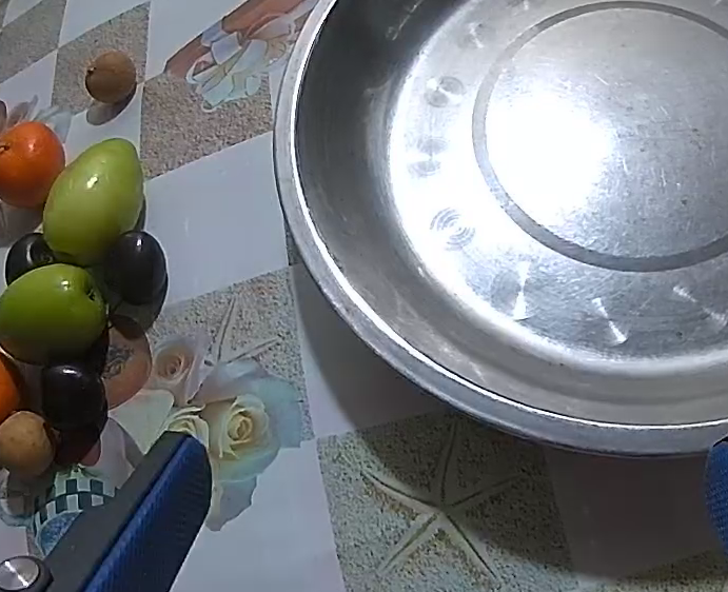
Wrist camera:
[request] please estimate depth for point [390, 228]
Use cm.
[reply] 21.0 cm.
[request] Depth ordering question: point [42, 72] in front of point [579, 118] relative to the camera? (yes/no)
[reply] No.
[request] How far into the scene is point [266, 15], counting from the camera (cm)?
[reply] 27.8 cm.
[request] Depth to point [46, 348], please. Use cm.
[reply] 22.1 cm.
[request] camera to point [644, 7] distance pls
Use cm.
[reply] 21.5 cm.
